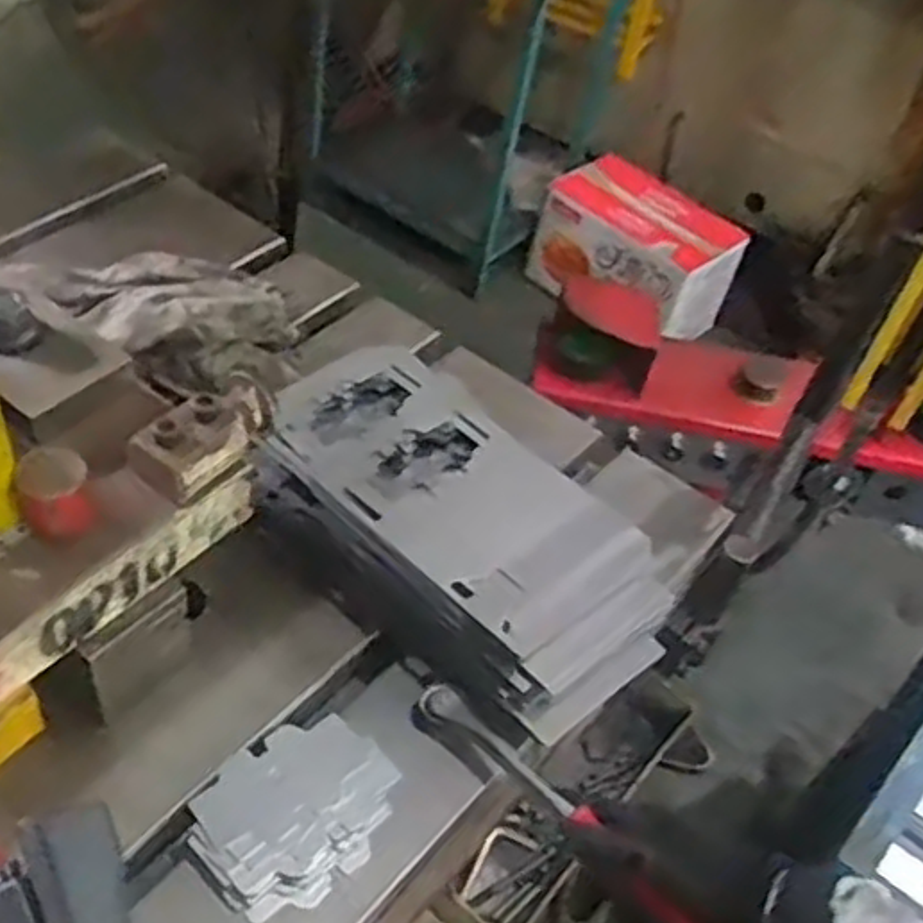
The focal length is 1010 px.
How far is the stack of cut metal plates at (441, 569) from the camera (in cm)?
72.8
